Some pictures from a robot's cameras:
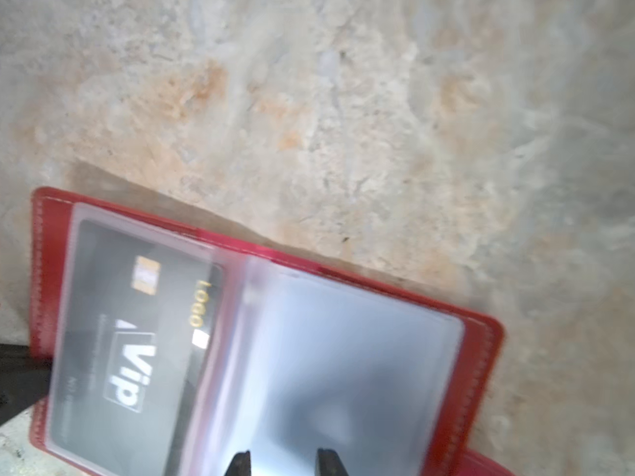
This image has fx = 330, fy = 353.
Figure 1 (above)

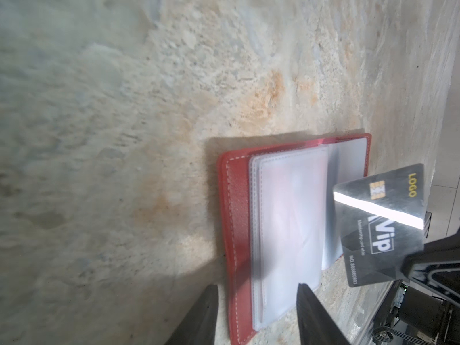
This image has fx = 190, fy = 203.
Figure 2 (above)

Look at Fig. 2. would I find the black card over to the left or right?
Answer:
Right.
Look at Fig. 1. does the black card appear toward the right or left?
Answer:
Left.
